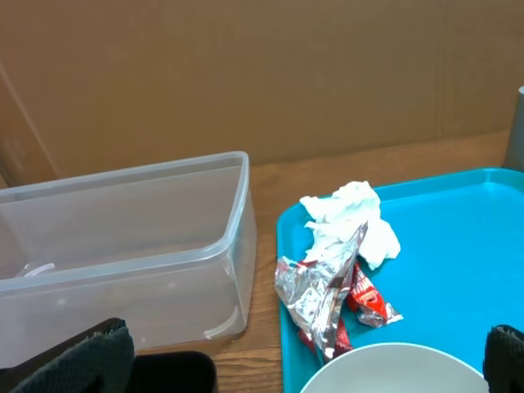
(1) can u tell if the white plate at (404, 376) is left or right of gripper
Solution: Right
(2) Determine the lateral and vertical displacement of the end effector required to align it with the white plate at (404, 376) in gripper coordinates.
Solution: 5.8 centimeters right and 12.0 centimeters down
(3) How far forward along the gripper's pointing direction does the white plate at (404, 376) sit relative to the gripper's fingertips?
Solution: 8.7 centimeters
